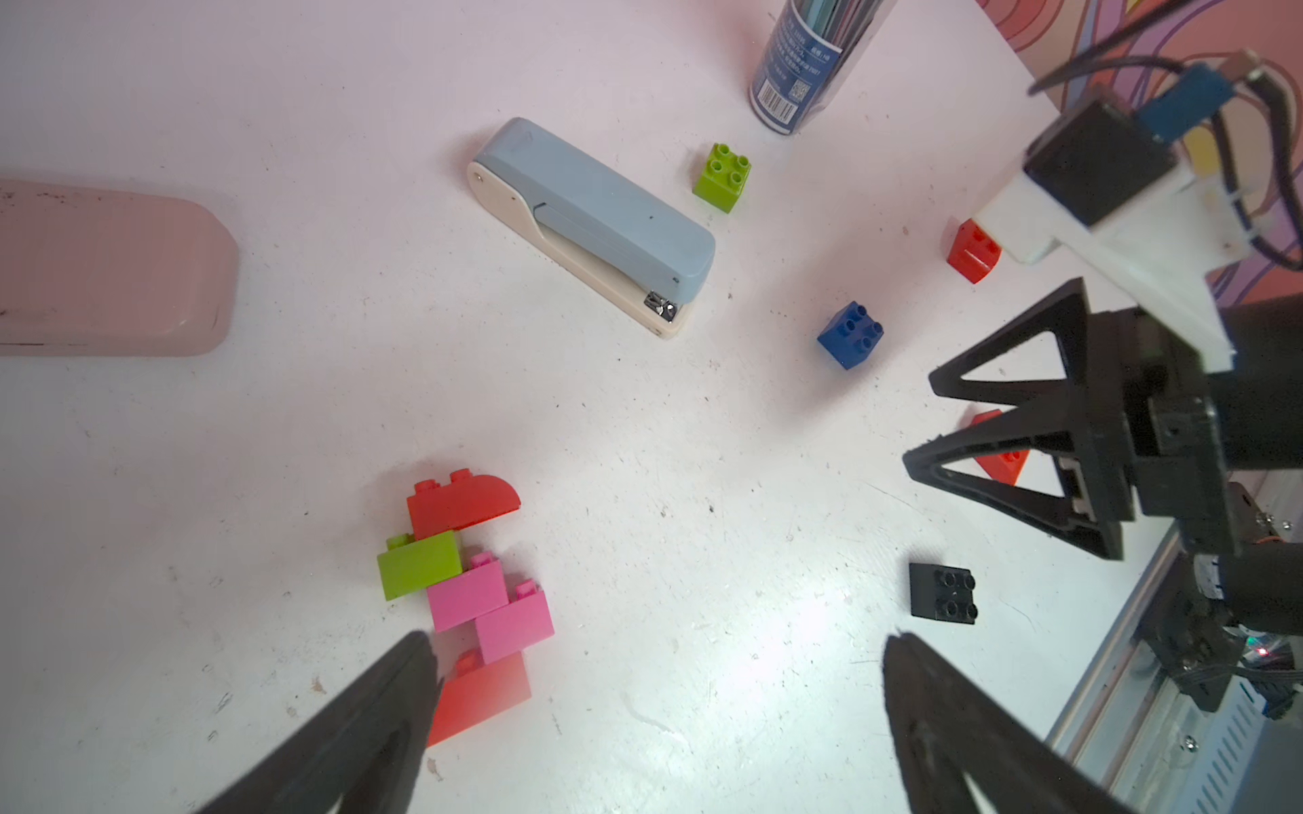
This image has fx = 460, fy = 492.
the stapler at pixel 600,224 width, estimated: 6.4 cm
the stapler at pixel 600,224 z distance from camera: 24.5 cm
